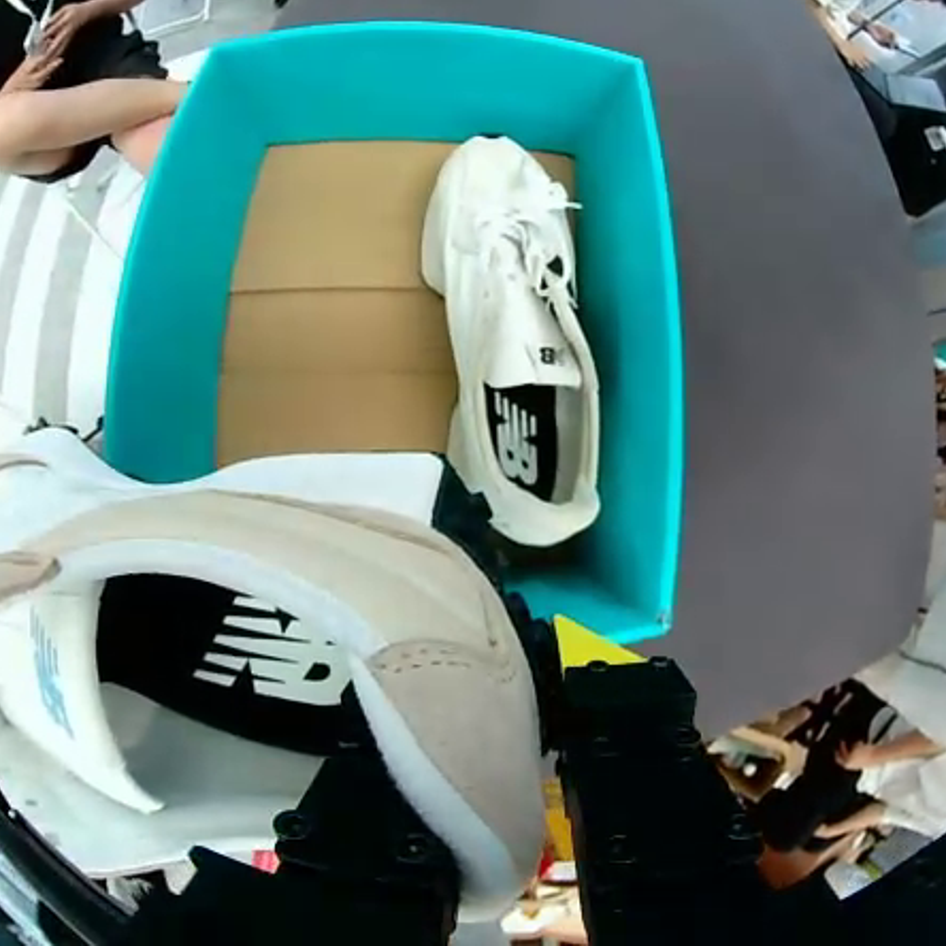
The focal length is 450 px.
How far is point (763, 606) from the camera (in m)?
0.41
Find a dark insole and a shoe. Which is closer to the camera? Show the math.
Dark insole: pixel (520, 414), depth ≈ 29.7 cm
Shoe: pixel (497, 254), depth ≈ 24.4 cm
Depths: 24.4 < 29.7
Closer: shoe
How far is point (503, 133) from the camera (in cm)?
31.4
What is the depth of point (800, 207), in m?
0.42
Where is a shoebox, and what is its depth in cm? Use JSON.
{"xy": [280, 329], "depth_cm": 29.6}
